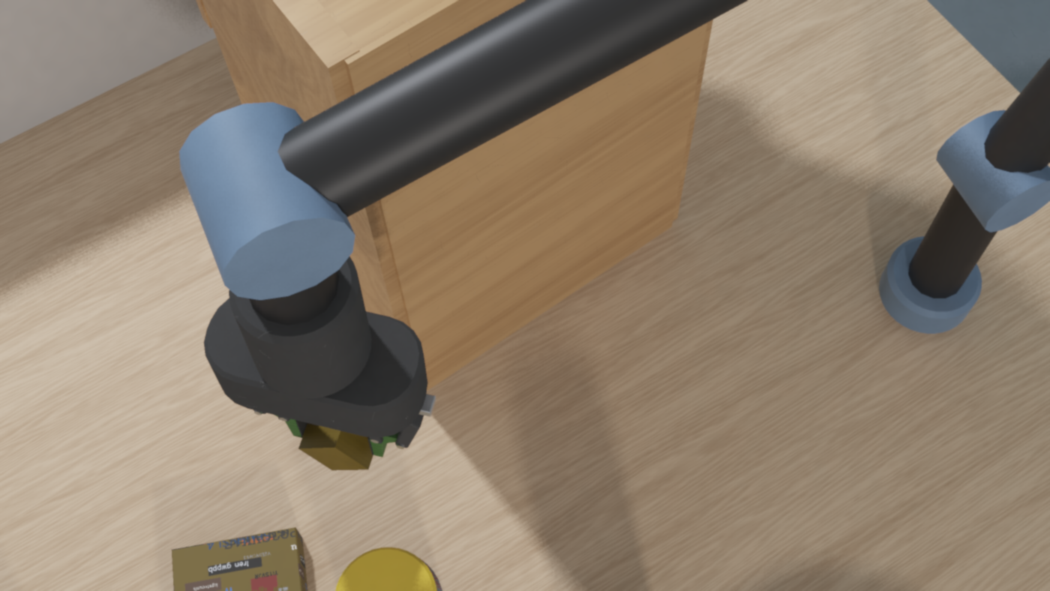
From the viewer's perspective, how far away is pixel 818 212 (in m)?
1.027

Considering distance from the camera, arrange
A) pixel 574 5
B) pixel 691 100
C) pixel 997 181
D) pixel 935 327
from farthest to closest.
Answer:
1. pixel 935 327
2. pixel 691 100
3. pixel 997 181
4. pixel 574 5

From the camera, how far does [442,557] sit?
35.60 inches

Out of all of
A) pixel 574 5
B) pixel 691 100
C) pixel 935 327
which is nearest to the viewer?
pixel 574 5

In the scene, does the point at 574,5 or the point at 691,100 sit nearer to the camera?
the point at 574,5

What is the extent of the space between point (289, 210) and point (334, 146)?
31 millimetres

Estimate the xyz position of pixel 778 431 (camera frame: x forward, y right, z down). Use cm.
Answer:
(94.2, 19.2, 10.3)

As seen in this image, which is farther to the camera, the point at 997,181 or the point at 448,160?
the point at 997,181

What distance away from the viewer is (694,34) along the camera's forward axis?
2.594ft

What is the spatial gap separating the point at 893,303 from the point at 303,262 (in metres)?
0.596

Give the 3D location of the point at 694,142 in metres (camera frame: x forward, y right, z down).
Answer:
(1.060, 0.145, -0.131)

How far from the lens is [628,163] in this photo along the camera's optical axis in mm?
876

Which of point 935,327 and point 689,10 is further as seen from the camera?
point 935,327

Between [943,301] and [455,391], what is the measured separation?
0.379m

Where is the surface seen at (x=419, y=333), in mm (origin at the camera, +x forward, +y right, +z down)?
(874, -74, 27)

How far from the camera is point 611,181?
88.1cm

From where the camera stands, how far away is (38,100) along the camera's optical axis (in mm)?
1058

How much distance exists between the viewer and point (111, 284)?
3.312ft

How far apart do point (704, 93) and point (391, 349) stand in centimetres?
54.4

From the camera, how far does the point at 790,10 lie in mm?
1120

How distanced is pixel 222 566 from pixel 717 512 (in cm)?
35.8

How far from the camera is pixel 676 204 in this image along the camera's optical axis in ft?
3.290

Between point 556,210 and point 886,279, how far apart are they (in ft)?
0.930
